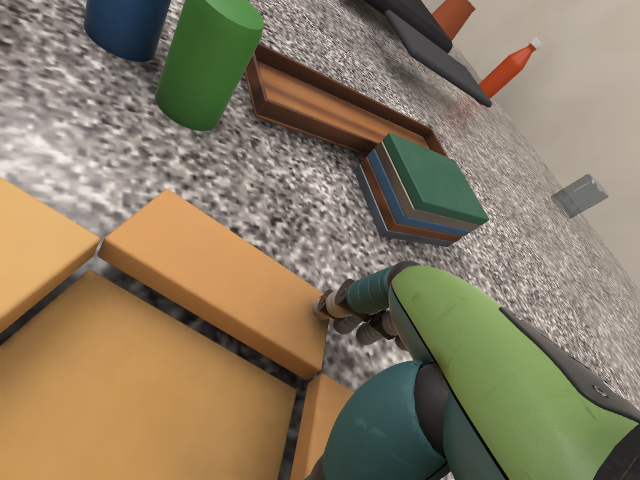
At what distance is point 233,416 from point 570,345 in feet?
1.619

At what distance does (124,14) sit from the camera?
0.825ft

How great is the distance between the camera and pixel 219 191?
0.850ft

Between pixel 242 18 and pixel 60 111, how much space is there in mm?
129

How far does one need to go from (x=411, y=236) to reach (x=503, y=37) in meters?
1.661

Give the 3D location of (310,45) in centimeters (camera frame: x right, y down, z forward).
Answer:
(-1.4, -29.1, 52.1)

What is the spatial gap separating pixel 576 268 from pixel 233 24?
0.764 meters

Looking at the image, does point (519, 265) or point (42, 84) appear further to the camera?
point (519, 265)

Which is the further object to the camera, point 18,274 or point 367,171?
point 367,171

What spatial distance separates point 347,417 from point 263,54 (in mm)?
381

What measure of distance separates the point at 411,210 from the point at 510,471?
0.888ft

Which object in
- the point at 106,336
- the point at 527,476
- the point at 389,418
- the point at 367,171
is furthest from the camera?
the point at 367,171

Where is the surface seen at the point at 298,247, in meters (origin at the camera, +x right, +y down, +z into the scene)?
(-0.017, 0.006, 0.275)

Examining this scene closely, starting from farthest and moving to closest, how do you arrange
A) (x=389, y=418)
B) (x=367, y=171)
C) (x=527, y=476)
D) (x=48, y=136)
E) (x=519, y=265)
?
(x=519, y=265) → (x=367, y=171) → (x=48, y=136) → (x=389, y=418) → (x=527, y=476)

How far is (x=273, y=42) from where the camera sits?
0.453 m

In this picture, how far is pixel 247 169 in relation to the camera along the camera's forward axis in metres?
0.290

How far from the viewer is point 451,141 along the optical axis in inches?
26.48

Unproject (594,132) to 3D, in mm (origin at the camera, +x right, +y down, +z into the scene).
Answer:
(987, -386, 1254)

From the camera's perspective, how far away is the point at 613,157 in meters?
1.203

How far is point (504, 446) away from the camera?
0.219 feet

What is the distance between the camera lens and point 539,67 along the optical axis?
4.676ft

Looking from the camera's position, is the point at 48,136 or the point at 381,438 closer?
the point at 381,438

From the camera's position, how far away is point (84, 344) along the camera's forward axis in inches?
5.93
